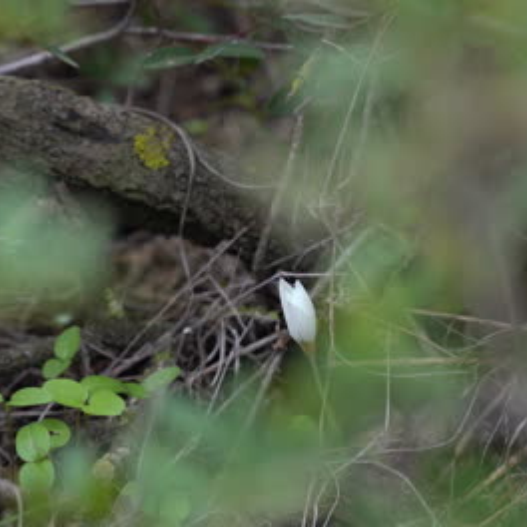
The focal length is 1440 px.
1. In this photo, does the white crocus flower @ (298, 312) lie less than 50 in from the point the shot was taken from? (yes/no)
Yes
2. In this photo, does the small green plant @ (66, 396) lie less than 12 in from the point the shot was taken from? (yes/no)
No
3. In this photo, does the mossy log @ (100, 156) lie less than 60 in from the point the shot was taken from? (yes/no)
Yes
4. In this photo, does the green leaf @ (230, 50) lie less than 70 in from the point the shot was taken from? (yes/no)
Yes
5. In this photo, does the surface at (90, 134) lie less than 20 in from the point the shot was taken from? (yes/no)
No
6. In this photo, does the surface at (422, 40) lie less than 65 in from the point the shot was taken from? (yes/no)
Yes
